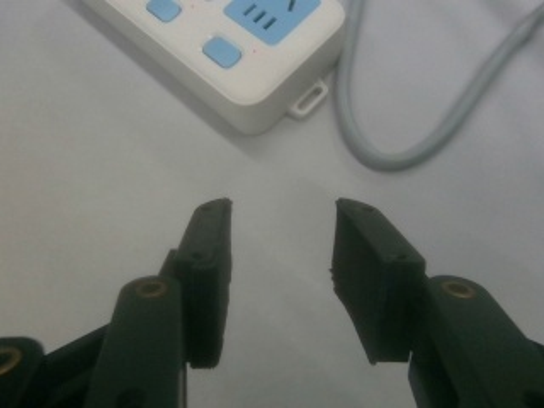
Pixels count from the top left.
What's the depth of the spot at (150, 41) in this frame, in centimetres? 17.9 cm
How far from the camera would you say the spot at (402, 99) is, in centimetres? 18.5 cm
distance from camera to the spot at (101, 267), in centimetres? 16.8 cm
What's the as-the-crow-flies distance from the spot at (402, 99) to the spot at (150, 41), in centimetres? 12.8 cm
